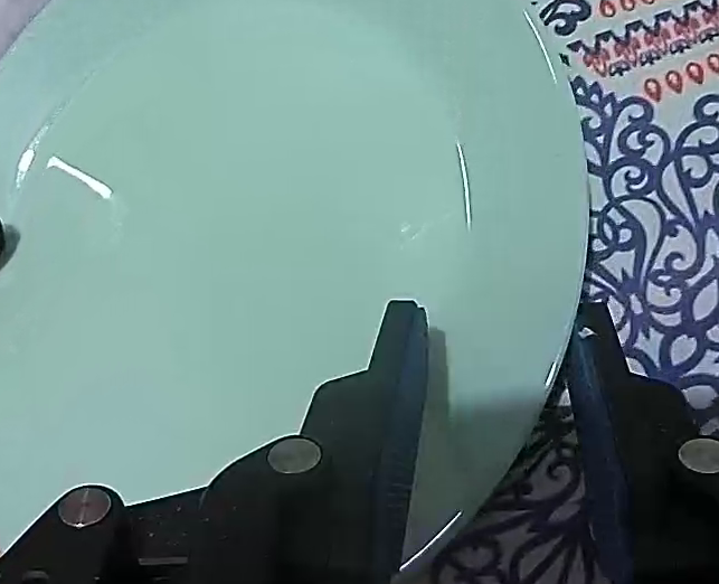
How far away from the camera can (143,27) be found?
17.7cm

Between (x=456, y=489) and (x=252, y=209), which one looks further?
(x=252, y=209)

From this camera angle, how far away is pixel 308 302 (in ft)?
0.472

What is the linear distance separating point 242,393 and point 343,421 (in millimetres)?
56

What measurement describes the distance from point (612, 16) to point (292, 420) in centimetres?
11.1

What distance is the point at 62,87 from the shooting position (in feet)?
0.604

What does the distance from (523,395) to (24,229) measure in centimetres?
14.3

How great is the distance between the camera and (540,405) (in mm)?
111

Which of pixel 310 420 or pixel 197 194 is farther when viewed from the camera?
pixel 197 194

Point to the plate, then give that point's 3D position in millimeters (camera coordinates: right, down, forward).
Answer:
(253, 190), at (-25, -22, 156)

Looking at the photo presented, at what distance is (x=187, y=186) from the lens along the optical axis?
16.4cm

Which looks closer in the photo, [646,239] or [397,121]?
[646,239]

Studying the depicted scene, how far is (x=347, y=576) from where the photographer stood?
0.073 metres

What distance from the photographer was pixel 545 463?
0.115m

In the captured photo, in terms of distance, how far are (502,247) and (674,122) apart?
0.146 feet

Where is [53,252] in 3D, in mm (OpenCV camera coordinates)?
(-84, -7, 175)

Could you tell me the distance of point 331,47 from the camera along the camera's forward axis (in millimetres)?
153

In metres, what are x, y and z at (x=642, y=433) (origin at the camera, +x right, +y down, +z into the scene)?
(0.036, 0.020, 0.084)
